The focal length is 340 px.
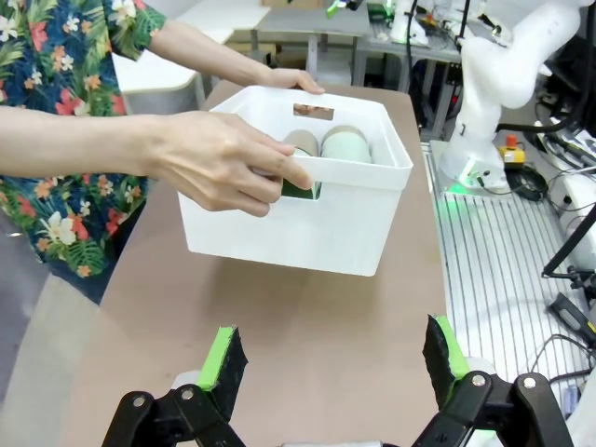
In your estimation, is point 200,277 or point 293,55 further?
point 293,55

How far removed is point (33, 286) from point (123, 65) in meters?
1.346

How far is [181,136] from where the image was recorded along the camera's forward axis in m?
0.262

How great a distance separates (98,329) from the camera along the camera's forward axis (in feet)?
1.626

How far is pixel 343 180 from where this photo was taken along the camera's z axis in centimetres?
34.6

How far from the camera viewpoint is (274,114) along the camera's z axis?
0.581 metres

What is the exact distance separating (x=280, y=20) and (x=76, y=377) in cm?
192.0

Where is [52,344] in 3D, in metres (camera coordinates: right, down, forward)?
(-1.251, 0.577, 1.316)

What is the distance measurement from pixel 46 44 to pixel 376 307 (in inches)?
27.23

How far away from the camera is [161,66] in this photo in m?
1.136

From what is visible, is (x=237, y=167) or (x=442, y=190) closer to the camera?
(x=237, y=167)

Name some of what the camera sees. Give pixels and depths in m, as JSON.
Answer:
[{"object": "basket", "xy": [307, 209], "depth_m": 0.383}]

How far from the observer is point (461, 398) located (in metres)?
0.080

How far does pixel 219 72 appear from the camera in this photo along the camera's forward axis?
0.578 m

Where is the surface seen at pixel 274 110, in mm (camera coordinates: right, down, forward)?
(-46, -214, 579)

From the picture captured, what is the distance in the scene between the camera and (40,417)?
3.505ft

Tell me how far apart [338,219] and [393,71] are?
7.810ft

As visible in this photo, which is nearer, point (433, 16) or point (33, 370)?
point (33, 370)
